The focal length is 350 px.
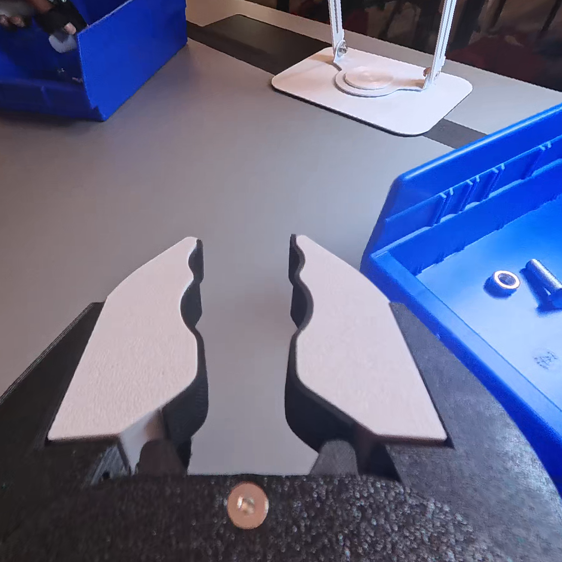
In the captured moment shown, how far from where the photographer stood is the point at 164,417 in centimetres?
6.6

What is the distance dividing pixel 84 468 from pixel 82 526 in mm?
11

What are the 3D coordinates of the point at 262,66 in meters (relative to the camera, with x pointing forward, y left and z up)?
(0.507, 0.031, 0.327)

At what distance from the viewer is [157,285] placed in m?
0.097

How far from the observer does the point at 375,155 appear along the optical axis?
37.8 centimetres

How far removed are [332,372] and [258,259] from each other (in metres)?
0.221

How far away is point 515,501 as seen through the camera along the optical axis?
0.059 m

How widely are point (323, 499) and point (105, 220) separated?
33.0 centimetres

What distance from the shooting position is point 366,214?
32.4cm

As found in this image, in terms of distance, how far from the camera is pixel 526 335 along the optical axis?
0.837ft

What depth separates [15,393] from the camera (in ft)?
0.216

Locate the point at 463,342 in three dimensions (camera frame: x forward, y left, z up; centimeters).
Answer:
(19.4, -9.4, -3.1)

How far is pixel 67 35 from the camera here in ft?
1.353

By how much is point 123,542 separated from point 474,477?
0.055 m

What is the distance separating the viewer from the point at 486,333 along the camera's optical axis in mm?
254

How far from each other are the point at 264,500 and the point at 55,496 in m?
0.033

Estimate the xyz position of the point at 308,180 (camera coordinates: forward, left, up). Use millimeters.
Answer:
(353, -26, 104)
